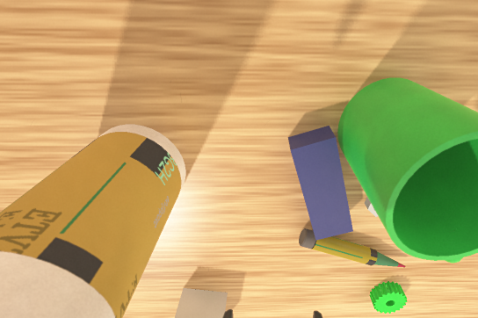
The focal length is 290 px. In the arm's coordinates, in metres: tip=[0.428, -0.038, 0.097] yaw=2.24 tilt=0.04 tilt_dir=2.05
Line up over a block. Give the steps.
Block: pixel (322, 181)
Spot straight below the gripper: (268, 177)
Offset right in the picture: about 0.037 m
Offset up in the picture: about 0.009 m
Picture right, in the arm's axes = (cos(yaw), sin(yaw)) = (cos(2.24), sin(2.24)) = (-0.620, 0.784)
Picture up, in the arm's axes = (-sin(yaw), cos(yaw)) = (-0.784, -0.620)
Move = offset right * picture right + offset up * picture up = 0.037 * (-0.620, 0.784) + 0.009 * (-0.784, -0.620) = (-0.030, 0.023) m
Goal = tip + move = (0.428, -0.038) + (-0.030, 0.023) = (0.398, -0.015) m
Distance to move = sqrt((-0.030)^2 + 0.023^2) = 0.038 m
Lined up to begin with (within 0.02 m)? 0.038 >= 0.02, so no
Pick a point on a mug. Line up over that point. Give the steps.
Mug: pixel (451, 184)
Spot straight below the gripper: (268, 177)
Offset right in the picture: about 0.108 m
Offset up in the picture: about 0.024 m, ignoring height (the point only appears below the landing spot because of the viewpoint)
Picture right, in the arm's axes = (cos(yaw), sin(yaw)) = (cos(2.24), sin(2.24)) = (-0.620, 0.784)
Picture up, in the arm's axes = (-sin(yaw), cos(yaw)) = (-0.784, -0.620)
Move = offset right * picture right + offset up * picture up = 0.108 * (-0.620, 0.784) + 0.024 * (-0.784, -0.620) = (-0.086, 0.070) m
Goal = tip + move = (0.428, -0.038) + (-0.086, 0.070) = (0.342, 0.032) m
Distance to move = sqrt((-0.086)^2 + 0.070^2) = 0.111 m
Lined up to begin with (within 0.02 m)? 0.111 >= 0.02, so no
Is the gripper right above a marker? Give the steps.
Marker: pixel (345, 249)
Spot straight below the gripper: (268, 177)
Offset right in the picture: about 0.067 m
Offset up in the picture: about -0.064 m
Picture right, in the arm's axes = (cos(yaw), sin(yaw)) = (cos(2.24), sin(2.24)) = (-0.620, 0.784)
Picture up, in the arm's axes = (-sin(yaw), cos(yaw)) = (-0.784, -0.620)
Move = offset right * picture right + offset up * picture up = 0.067 * (-0.620, 0.784) + (-0.064) * (-0.784, -0.620) = (0.009, 0.092) m
Goal = tip + move = (0.428, -0.038) + (0.009, 0.092) = (0.437, 0.054) m
Distance to move = sqrt(0.009^2 + 0.092^2) = 0.092 m
Lined up (within 0.02 m)? 0.092 >= 0.02, so no
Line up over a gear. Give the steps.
Gear: pixel (387, 297)
Spot straight below the gripper: (268, 177)
Offset right in the picture: about 0.119 m
Offset up in the picture: about -0.130 m
Picture right, in the arm's axes = (cos(yaw), sin(yaw)) = (cos(2.24), sin(2.24)) = (-0.620, 0.784)
Picture up, in the arm's axes = (-sin(yaw), cos(yaw)) = (-0.784, -0.620)
Move = offset right * picture right + offset up * picture up = 0.119 * (-0.620, 0.784) + (-0.130) * (-0.784, -0.620) = (0.028, 0.174) m
Goal = tip + move = (0.428, -0.038) + (0.028, 0.174) = (0.456, 0.136) m
Distance to move = sqrt(0.028^2 + 0.174^2) = 0.176 m
Lined up to begin with (within 0.02 m)? 0.176 >= 0.02, so no
